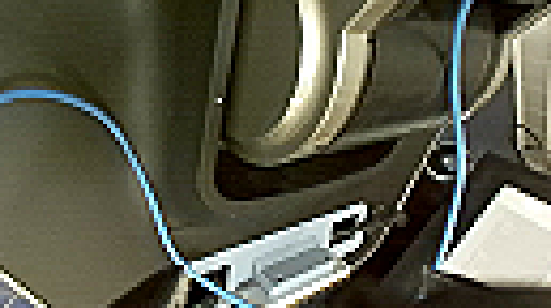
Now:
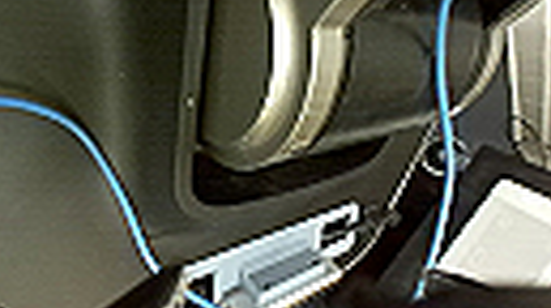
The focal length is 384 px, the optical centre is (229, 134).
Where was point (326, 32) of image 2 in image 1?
[353, 36]
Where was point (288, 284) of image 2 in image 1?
[297, 279]
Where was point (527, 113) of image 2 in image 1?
[531, 121]
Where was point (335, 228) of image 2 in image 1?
[341, 229]
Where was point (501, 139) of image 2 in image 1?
[506, 146]
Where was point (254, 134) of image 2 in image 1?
[279, 131]
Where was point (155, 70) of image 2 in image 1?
[185, 68]
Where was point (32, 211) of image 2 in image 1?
[63, 199]
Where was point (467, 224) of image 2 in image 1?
[472, 228]
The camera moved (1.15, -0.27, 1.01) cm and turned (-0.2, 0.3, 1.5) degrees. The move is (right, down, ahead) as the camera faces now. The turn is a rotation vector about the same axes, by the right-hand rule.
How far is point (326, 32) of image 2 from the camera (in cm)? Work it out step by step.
Match in image 1: (353, 36)
Lens distortion: small
Without the rotation = (353, 36) rotated by (0.2, -0.3, -1.5) degrees = (348, 32)
Parallax in x = 348 - 326 = 22 px
Pixels from centre = 348 - 229 = 119 px
Depth = (focal length * move right - pixels from centre * move ahead) / parallax = (384 * 1.15 - 119 * 1.01) / 22 = (441.6 - 120.19) / 22 = 321.41 / 22 = 14.6 cm
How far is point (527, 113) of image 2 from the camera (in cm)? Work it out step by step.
Match in image 1: (531, 121)
Lens distortion: small
Without the rotation = (531, 121) rotated by (0.2, -0.3, -1.5) degrees = (527, 112)
Parallax in y = 112 - 113 = -1 px, too small to triangulate
Depth: about 150.4 cm
